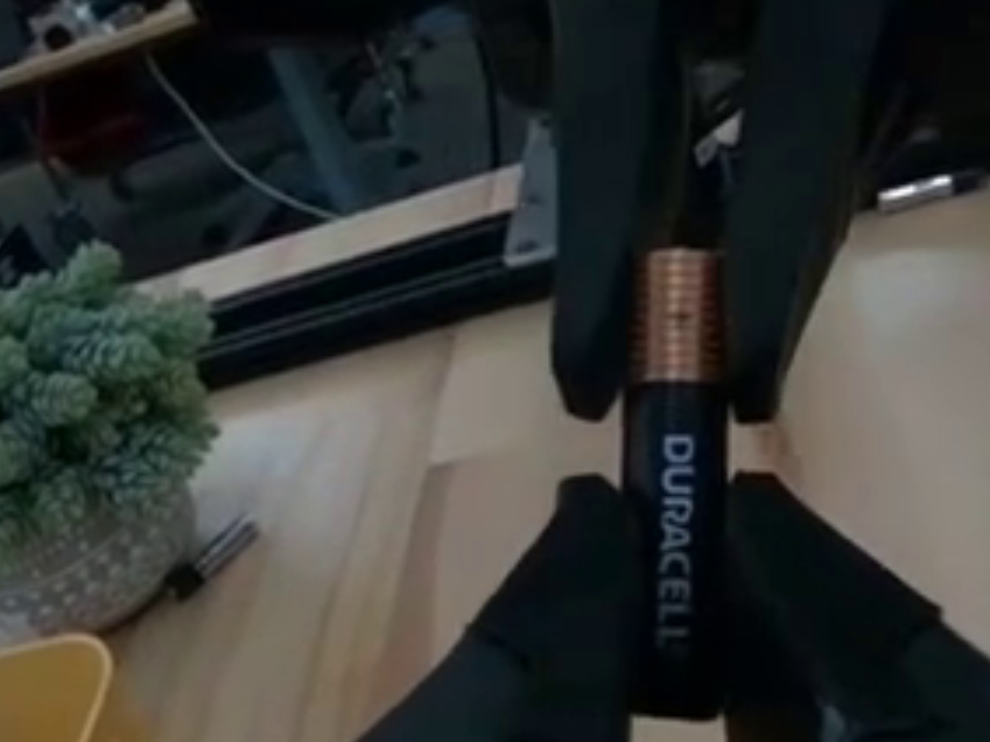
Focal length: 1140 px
longest side of the black-and-copper Duracell battery located at x=673, y=400: 4.1 centimeters
the black-and-copper Duracell battery located at x=673, y=400 depth from viewpoint: 10.1 centimeters
